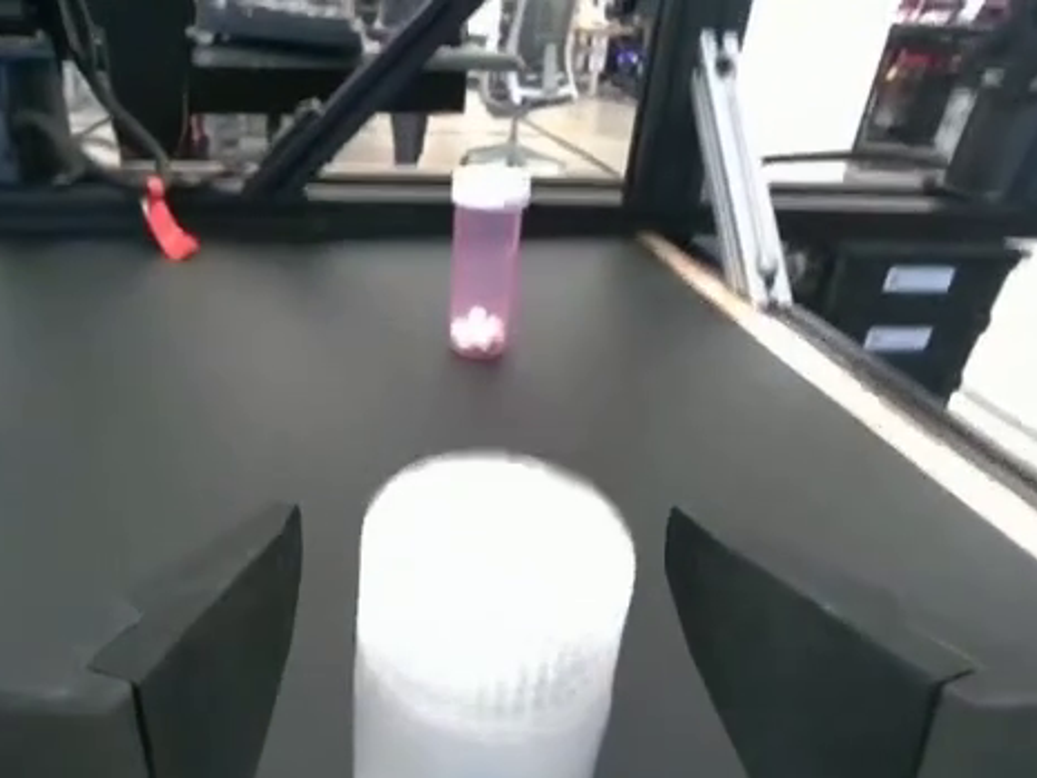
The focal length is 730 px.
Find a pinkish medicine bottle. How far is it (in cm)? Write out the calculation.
Location: (491, 186)
Edge pixels: (486, 358), (492, 166)
Apparent size = √((492 − 486)² + (358 − 166)²) = 192 px
True size ≈ 6.7 cm
Depth = focal length × true size / apparent size = 730 × 6.7 / 192 = 25.5 cm
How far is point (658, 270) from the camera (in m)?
0.36
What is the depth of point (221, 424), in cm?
21.9
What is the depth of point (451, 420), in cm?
22.7
